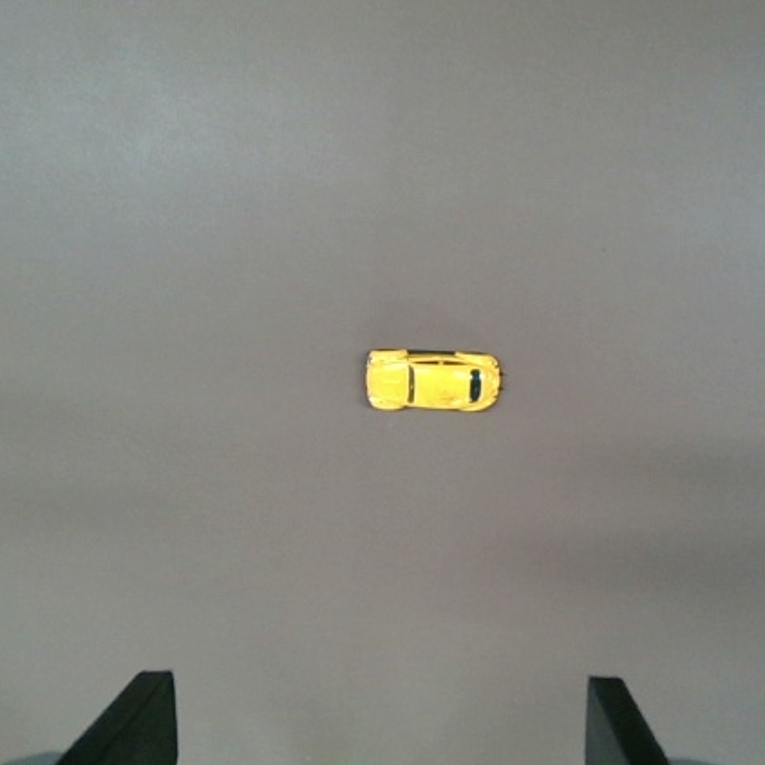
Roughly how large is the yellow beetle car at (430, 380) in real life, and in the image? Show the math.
True size ≈ 10.5 cm
Endpoints: (365, 379), (499, 382)
Size in pixels = √((499 - 365)² + (382 - 379)²) = 134 px
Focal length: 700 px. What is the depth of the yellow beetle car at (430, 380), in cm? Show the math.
Depth = focal length × true size / size in pixels = 700 × 10.5 / 134 = 54.9 cm
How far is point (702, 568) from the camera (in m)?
0.61
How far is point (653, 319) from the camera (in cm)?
55.7
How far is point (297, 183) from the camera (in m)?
0.54
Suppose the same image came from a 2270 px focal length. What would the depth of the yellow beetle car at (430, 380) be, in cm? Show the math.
Depth = focal length × true size / size in pixels = 2270 × 10.5 / 134 = 177.9 cm
